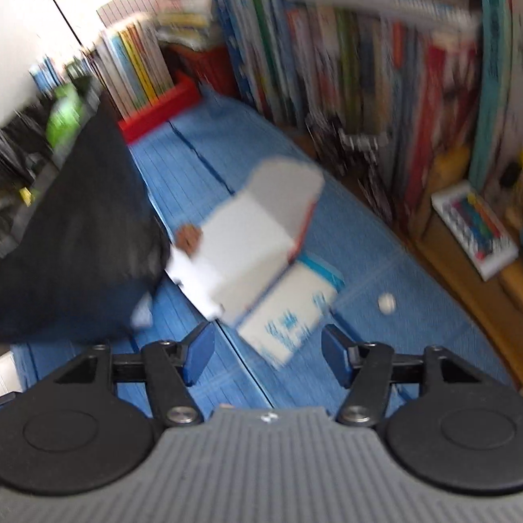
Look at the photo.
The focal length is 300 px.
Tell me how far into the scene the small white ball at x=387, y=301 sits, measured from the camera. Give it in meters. 0.295
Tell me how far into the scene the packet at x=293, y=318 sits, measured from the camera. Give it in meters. 0.301
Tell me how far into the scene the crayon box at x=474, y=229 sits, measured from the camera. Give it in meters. 0.213
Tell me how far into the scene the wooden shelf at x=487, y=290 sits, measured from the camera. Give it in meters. 0.236
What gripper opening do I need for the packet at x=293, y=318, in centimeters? 6.2
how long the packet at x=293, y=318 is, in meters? 0.120
